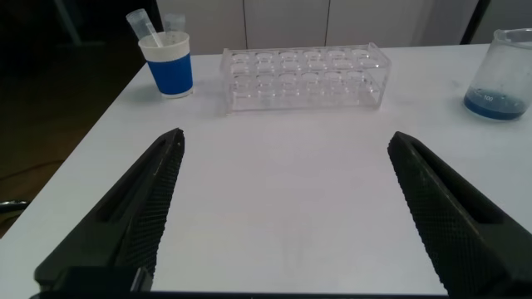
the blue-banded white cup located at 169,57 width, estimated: 64mm
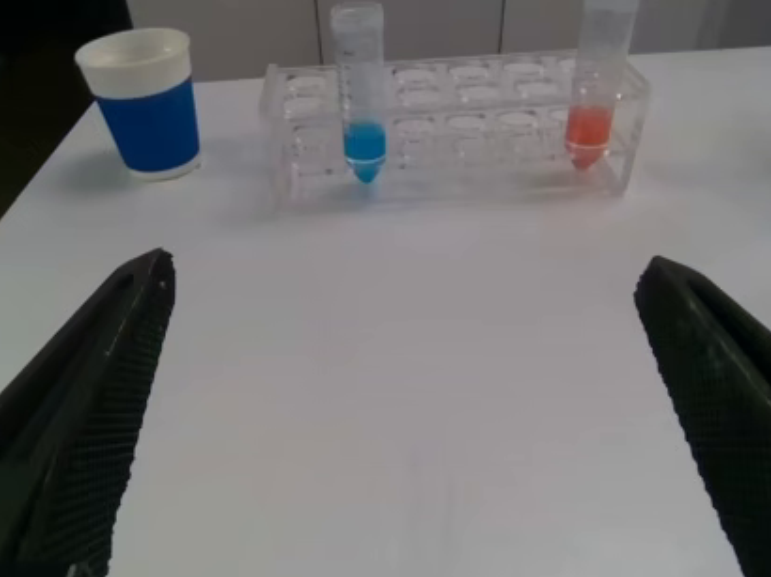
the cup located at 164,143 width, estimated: 64mm
